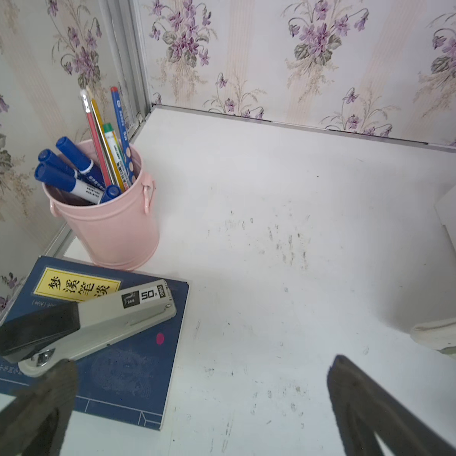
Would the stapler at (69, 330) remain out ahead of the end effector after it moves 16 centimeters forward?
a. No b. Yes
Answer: a
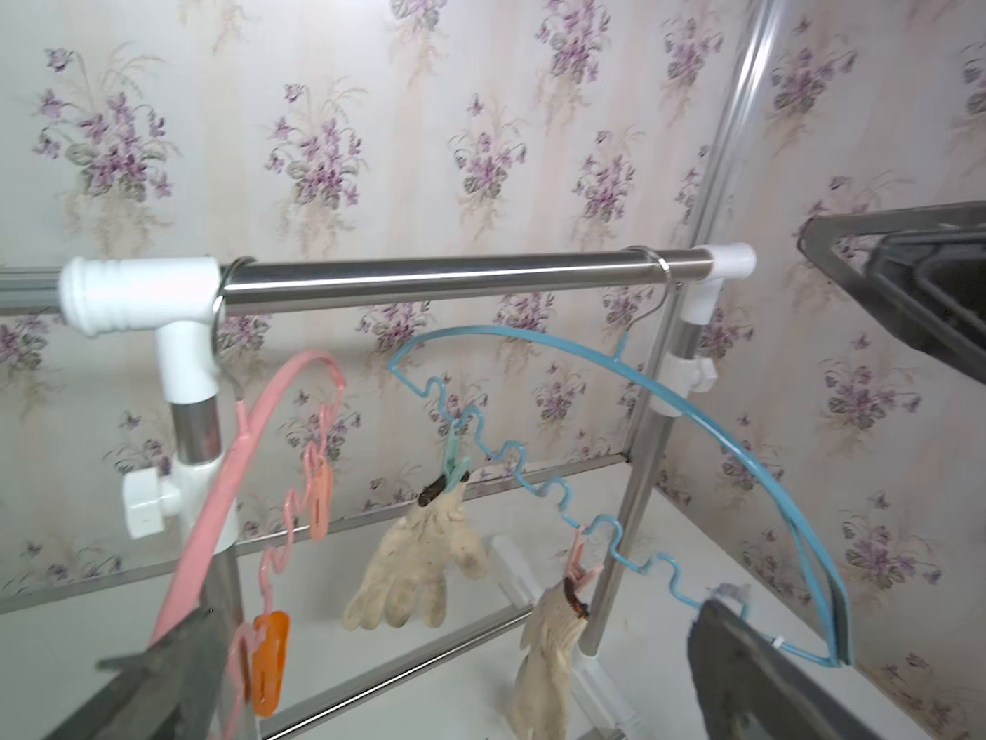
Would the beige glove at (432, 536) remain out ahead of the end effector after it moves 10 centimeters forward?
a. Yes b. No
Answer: a
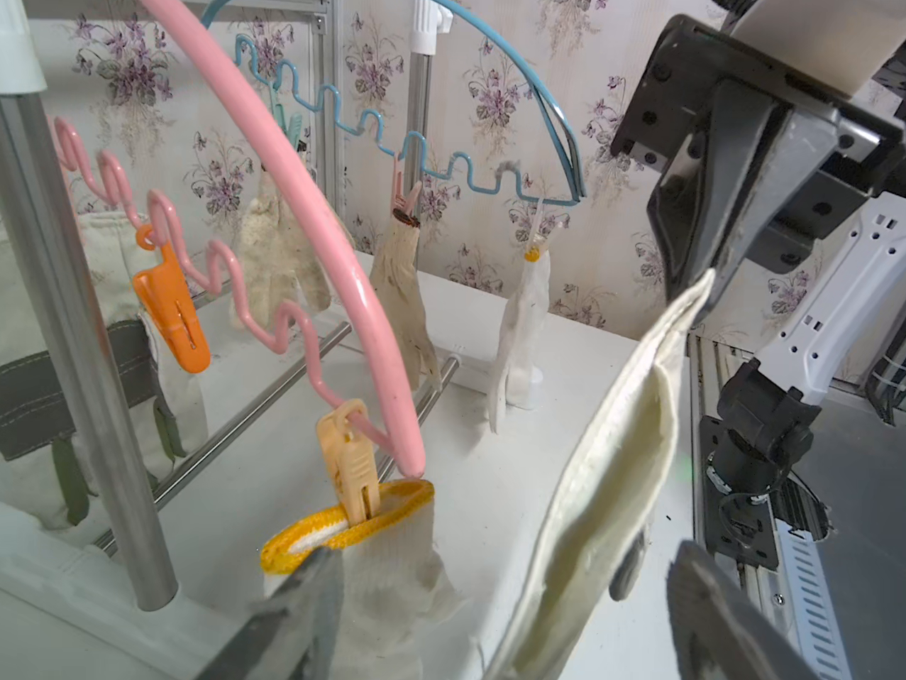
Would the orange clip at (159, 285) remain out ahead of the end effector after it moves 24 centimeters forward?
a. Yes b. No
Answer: b
